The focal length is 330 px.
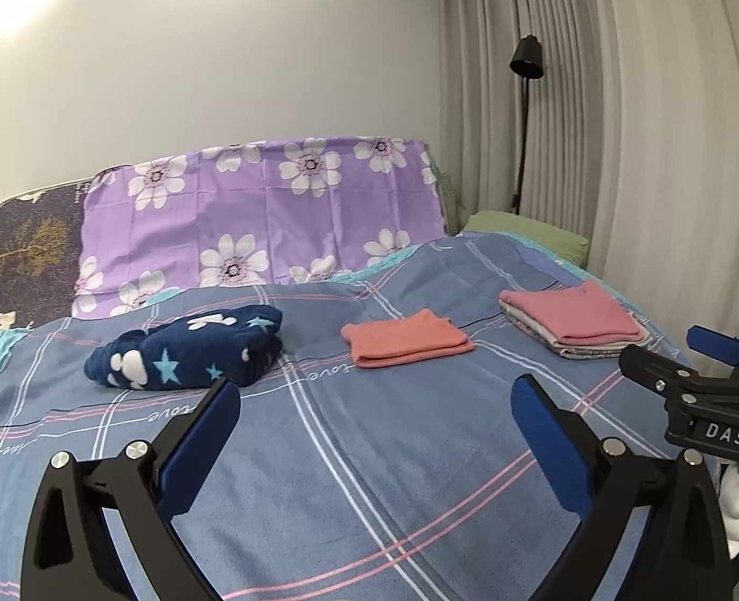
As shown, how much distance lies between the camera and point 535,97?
1000 mm

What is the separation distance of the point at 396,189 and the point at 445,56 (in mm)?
895

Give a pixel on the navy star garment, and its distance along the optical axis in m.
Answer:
(189, 346), 0.441 m

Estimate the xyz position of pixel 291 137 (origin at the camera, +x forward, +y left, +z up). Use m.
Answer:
(1.229, 0.337, 0.686)

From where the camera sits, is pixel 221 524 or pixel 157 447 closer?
pixel 157 447

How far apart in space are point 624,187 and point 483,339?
0.80 metres

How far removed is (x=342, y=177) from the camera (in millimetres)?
1225

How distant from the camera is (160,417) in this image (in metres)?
0.36

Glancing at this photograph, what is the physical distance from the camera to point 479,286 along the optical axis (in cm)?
82.1

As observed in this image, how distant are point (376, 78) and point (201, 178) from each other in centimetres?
95.3

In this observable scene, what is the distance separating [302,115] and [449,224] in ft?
2.68

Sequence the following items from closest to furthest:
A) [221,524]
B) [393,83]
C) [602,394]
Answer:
[221,524] < [602,394] < [393,83]

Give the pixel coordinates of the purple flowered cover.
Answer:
[259, 222]

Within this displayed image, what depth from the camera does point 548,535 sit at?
0.705 ft

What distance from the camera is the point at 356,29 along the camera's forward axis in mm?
1170

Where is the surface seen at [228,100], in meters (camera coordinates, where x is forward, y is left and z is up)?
(1.060, 0.586, 0.809)

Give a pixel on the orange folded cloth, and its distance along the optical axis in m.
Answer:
(405, 339), 0.557 m

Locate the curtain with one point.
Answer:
(648, 124)

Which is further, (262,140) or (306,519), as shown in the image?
(262,140)

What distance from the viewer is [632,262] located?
0.82 meters

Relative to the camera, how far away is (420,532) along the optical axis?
0.808ft
